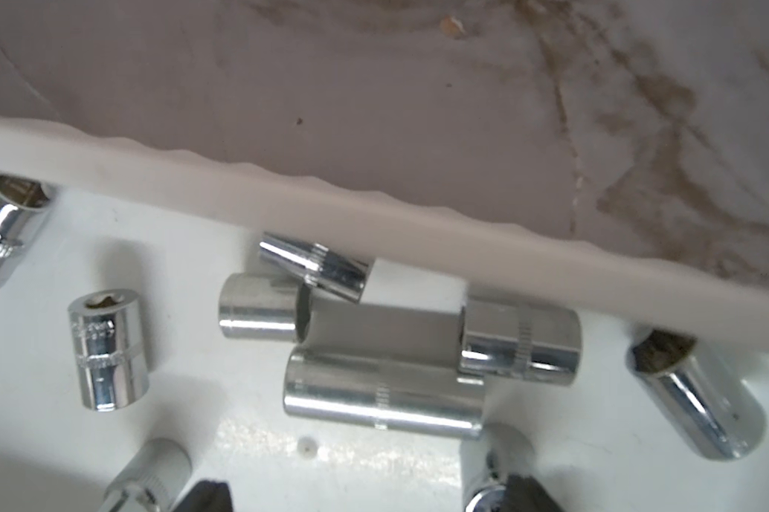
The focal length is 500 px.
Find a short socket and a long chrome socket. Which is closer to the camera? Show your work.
Short socket: pixel (104, 313), depth ≈ 12.8 cm
Long chrome socket: pixel (703, 397), depth ≈ 10.6 cm
Comparison: 10.6 < 12.8
Closer to the camera: long chrome socket
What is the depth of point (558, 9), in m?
0.111
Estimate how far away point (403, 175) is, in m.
0.123
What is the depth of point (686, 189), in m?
0.115
